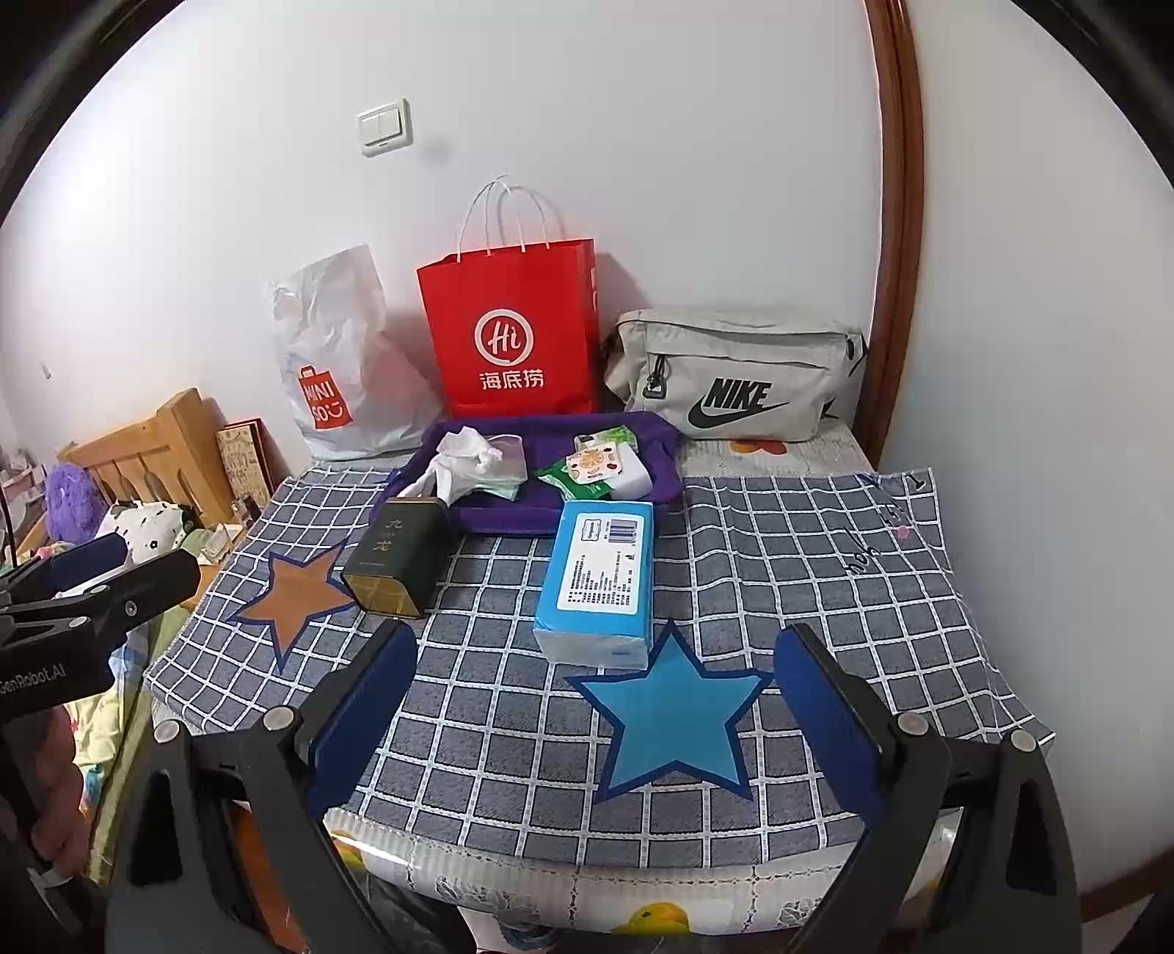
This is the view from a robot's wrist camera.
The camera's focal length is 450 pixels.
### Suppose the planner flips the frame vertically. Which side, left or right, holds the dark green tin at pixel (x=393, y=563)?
Left.

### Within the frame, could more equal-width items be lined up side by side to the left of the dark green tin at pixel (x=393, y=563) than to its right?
No.

